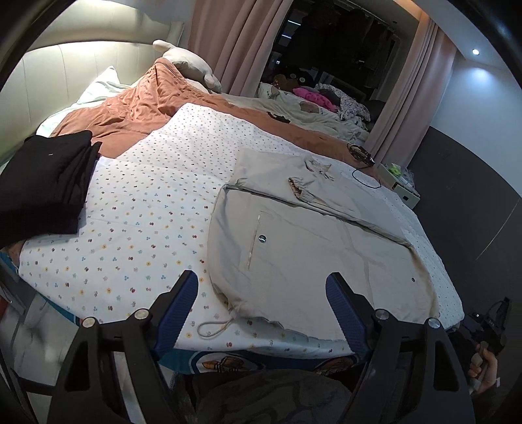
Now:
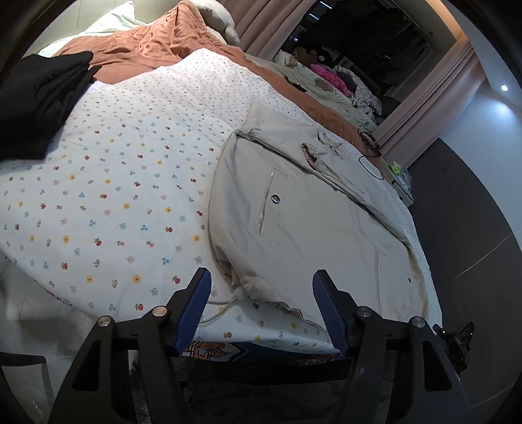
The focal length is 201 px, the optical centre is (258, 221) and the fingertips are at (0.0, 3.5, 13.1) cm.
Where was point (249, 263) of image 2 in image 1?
[236, 292]
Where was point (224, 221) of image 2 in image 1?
[217, 266]
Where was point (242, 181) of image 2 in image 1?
[232, 229]
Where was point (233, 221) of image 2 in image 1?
[224, 264]
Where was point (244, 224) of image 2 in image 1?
[235, 264]
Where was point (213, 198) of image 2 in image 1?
[209, 249]
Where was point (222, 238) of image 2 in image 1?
[216, 278]
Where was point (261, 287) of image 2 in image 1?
[245, 308]
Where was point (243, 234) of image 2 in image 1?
[233, 273]
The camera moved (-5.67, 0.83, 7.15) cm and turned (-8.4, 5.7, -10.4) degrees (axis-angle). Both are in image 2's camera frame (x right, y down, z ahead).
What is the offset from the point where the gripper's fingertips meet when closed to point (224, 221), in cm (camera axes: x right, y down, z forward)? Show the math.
Match in image 1: (217, 266)
Lens distortion: small
Without the rotation = (217, 266) rotated by (8.4, -5.7, 10.4) degrees = (192, 227)
Disparity in x = 192 - 224 = -32 px
Pixels from centre = 192 - 258 = -66 px
Depth = (focal length × move right - pixels from centre × move ahead) / disparity = (201 × (-5.67) - (-66) × 7.15) / (-32) = (-1139.67 - (-471.9)) / (-32) = -667.77 / (-32) = 20.9 cm
Right of the camera = (x - centre x) × depth / focal length = (224 - 258) × 20.9 / 201 = -3.5 cm
Down from the camera = (y - centre y) × depth / focal length = (221 - 221) × 20.9 / 201 = 0.0 cm
From the fingertips = (right, down, depth) - fingertips = (-3.5, 0.0, 20.9) - (0.0, 3.5, 13.1) = (-3.5, -3.5, 7.8) cm
Between the fingers? no
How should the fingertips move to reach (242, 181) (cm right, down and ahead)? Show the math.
Match in image 1: (232, 229)
Lens distortion: small
Without the rotation = (232, 229) rotated by (8.4, -5.7, 10.4) degrees = (213, 193)
Disparity in x = 213 - 242 = -29 px
Pixels from centre = 213 - 258 = -45 px
Depth = (focal length × move right - pixels from centre × move ahead) / disparity = (201 × (-5.67) - (-45) × 7.15) / (-29) = (-1139.67 - (-321.75)) / (-29) = -817.92 / (-29) = 28.2 cm
Right of the camera ≈ -2.3 cm
Down from the camera ≈ -5.8 cm
From the fingertips = (right, down, depth) - fingertips = (-2.3, -5.8, 28.2) - (0.0, 3.5, 13.1) = (-2.3, -9.3, 15.1) cm
Between the fingers? no
